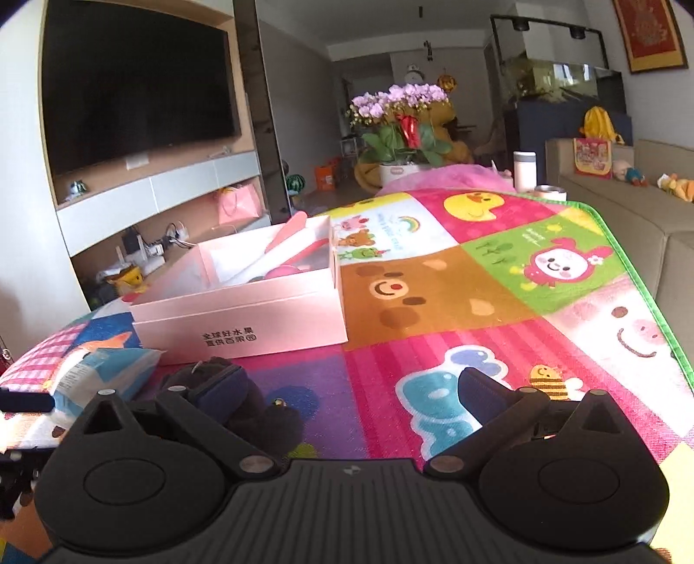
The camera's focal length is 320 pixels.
[request] Under 2000 mm from the camera, pixel 98,279? Return a boolean.
[reply] true
[request] nearer the camera? pixel 162,408 or pixel 327,437
Reply in plain English.
[reply] Pixel 162,408 is closer to the camera.
[request] I need to know which of pixel 469,267 and pixel 294,180 is farther from the camera. Reply in plain English.
[reply] That's pixel 294,180.
[request] depth from camera for pixel 104,297
Measure in millimetres. A rough figure will do. Reply in plain English.
[reply] About 1134 mm.
